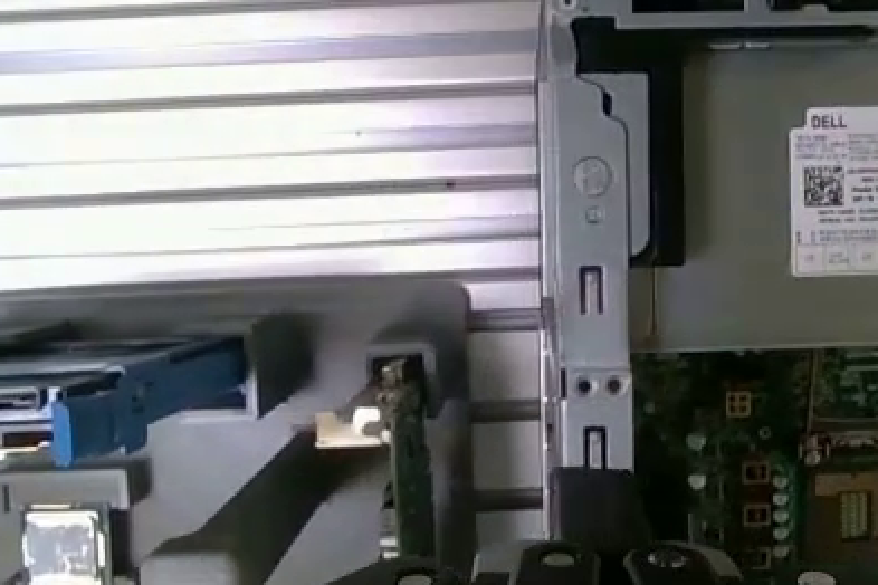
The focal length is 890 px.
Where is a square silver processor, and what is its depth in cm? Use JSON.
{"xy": [65, 536], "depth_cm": 36.5}
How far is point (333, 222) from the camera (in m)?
0.38
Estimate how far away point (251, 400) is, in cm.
33.9
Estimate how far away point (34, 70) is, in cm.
37.4
